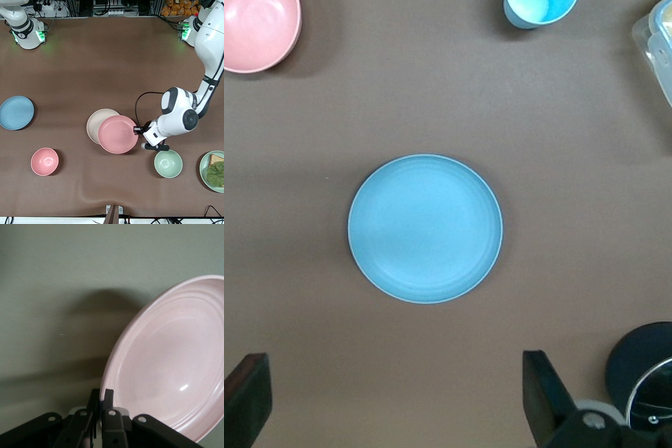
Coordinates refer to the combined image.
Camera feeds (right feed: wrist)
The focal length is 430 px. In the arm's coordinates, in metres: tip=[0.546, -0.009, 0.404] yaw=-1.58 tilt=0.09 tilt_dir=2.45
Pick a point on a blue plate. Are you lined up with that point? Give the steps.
Blue plate: pixel (425, 227)
Where the gripper would land: (432, 189)
Error right in the picture ≈ -0.012 m
Error up in the picture ≈ -0.051 m
Picture right, in the arm's axes = (cos(yaw), sin(yaw)) = (cos(-1.58), sin(-1.58)) = (-0.009, -1.000)
Picture up, in the arm's axes = (-sin(yaw), cos(yaw)) = (1.000, -0.009)
Move = error right × picture right + error up × picture up = -0.012 × (-0.009, -1.000) + (-0.051) × (1.000, -0.009) = (-0.051, 0.012) m
Goal = tip + move = (0.546, -0.009) + (-0.051, 0.012) = (0.495, 0.003) m
Distance to move = √((-0.051)² + 0.012²) = 0.052 m
Lined up (within 0.02 m)? 0.052 ≥ 0.02, so no
